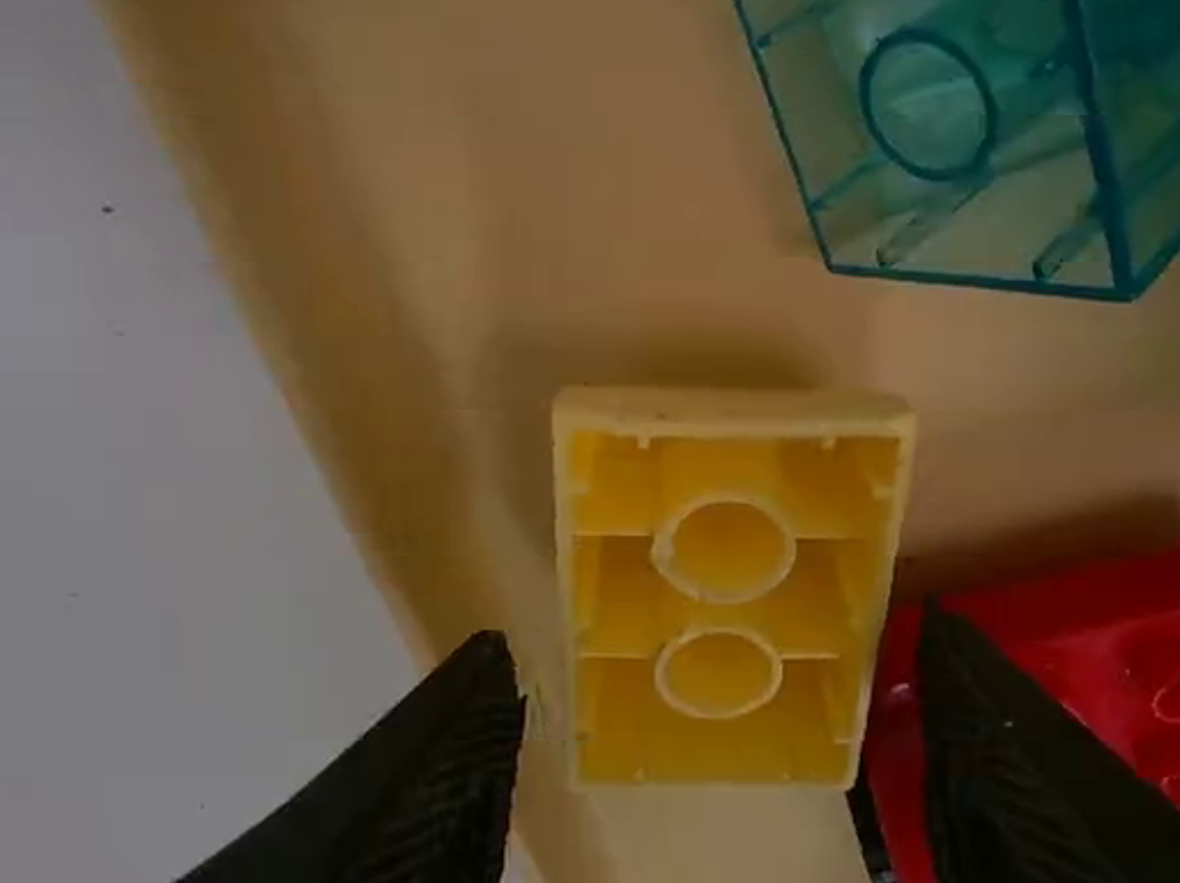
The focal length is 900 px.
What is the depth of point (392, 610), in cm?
12.1
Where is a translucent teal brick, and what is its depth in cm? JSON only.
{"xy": [946, 109], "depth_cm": 7.4}
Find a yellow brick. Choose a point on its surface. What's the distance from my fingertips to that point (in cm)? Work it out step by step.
Where the fingertips would meet: at (719, 670), depth ≈ 9.5 cm
Yellow brick: at (728, 702), depth ≈ 9.2 cm
Forward = object depth - fingertip depth = 9.2 - 9.5 = -0.3 cm
Right of the fingertips ≈ 0.1 cm
Down from the fingertips ≈ 0.2 cm
Straight-line distance = sqrt(forward^2 + right^2 + down^2) = sqrt((-0.3)^2 + 0.1^2 + 0.2^2) = 0.4 cm
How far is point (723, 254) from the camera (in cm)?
9.9
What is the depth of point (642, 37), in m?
0.089
